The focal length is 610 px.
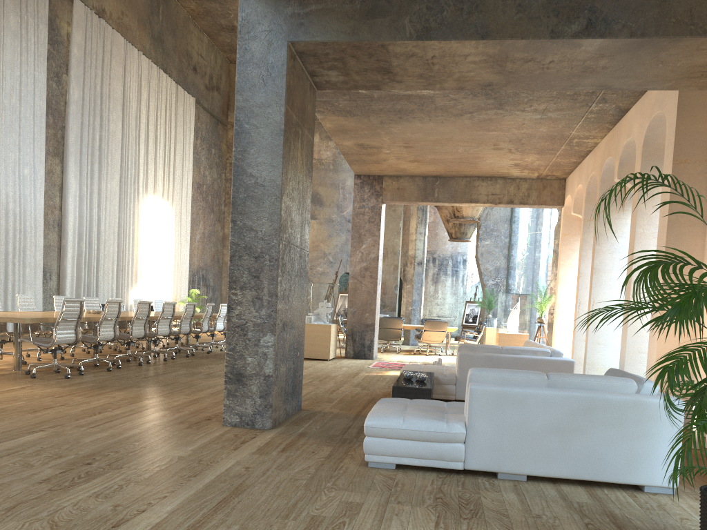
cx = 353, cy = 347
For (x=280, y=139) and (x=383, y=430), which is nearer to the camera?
(x=383, y=430)

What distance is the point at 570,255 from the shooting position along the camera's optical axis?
12.2 m

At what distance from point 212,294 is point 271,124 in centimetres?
2200

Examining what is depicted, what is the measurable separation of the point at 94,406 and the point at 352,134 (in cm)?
606

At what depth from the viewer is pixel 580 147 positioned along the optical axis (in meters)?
9.77

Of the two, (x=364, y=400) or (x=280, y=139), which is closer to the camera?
(x=280, y=139)

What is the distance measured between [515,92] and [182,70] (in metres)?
18.3

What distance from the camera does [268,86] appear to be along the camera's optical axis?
5080mm

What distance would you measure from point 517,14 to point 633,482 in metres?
3.62

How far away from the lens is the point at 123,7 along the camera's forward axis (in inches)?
713

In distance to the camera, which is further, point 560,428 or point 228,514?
point 560,428

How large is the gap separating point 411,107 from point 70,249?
11328 mm

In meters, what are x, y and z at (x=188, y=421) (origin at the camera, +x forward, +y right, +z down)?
(5.42, -1.48, 0.66)

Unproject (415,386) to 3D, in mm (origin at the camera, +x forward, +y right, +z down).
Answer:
(5821, 593, 375)

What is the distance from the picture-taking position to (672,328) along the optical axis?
20.9ft

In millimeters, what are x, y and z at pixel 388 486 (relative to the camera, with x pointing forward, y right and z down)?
(3742, 215, 863)

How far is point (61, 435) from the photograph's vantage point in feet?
15.2

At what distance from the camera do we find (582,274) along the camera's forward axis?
10.3 m

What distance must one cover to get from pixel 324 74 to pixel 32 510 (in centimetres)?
452

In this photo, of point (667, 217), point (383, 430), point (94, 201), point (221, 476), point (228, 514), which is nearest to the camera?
point (228, 514)

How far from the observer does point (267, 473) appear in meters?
3.91

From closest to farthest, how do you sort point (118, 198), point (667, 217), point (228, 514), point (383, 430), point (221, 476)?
1. point (228, 514)
2. point (221, 476)
3. point (383, 430)
4. point (667, 217)
5. point (118, 198)

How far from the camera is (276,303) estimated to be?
518 centimetres
